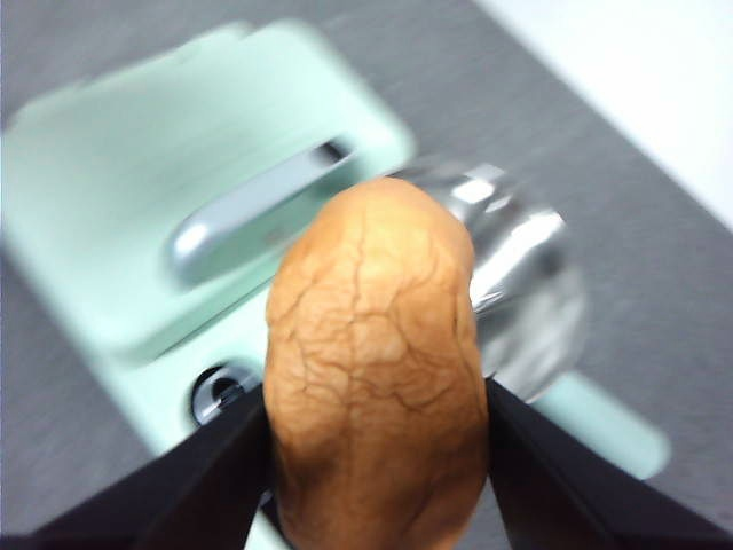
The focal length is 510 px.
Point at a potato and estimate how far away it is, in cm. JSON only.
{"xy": [375, 395], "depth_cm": 9.7}
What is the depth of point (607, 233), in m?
0.53
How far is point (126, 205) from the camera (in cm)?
31.3
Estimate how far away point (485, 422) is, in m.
0.10
